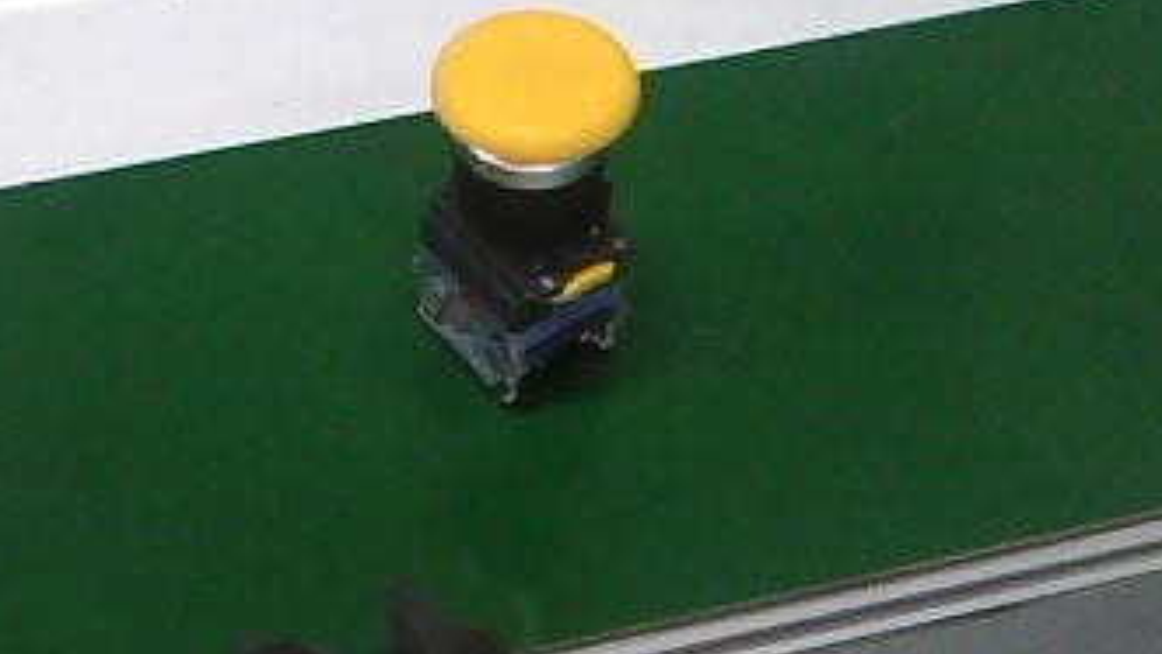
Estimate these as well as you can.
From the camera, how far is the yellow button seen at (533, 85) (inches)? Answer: 12.0 in
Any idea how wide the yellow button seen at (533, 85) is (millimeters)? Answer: 36 mm
